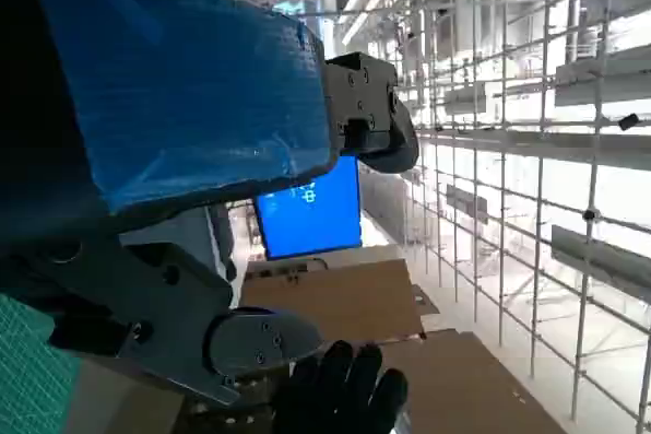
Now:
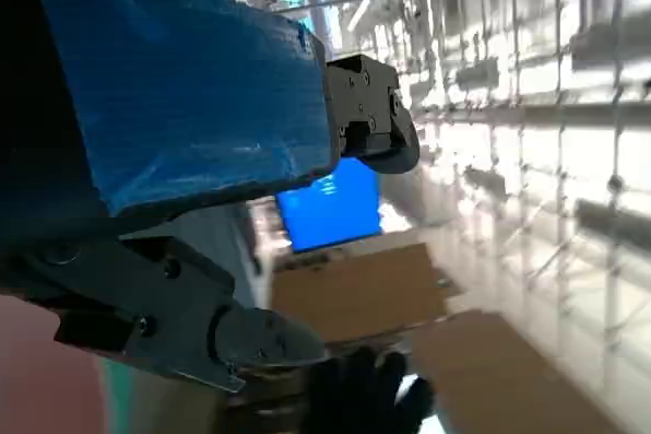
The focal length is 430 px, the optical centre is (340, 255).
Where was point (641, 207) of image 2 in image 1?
[615, 237]
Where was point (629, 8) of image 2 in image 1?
[613, 44]
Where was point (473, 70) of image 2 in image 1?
[461, 93]
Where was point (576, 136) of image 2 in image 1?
[556, 164]
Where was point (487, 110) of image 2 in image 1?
[472, 133]
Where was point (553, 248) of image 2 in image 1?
[529, 272]
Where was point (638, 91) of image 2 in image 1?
[618, 125]
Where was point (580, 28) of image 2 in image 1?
[566, 60]
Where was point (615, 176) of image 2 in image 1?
[591, 206]
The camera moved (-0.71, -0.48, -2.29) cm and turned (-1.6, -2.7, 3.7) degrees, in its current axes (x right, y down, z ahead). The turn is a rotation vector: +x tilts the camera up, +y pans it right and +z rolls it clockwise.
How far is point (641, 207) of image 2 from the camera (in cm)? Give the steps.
Match in image 1: (615, 237)
Lens distortion: small
With the camera's turn undone = (615, 237) rotated by (1.6, 2.7, -3.7) degrees = (643, 205)
Disparity in x = 643 - 641 = 2 px, too small to triangulate
Depth ≈ 253.2 cm
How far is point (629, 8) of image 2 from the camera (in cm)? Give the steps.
Match in image 1: (613, 44)
Lens distortion: small
With the camera's turn undone = (613, 44) rotated by (1.6, 2.7, -3.7) degrees = (631, 3)
Disparity in y = 3 - 8 = -5 px, too small to triangulate
Depth ≈ 227.0 cm
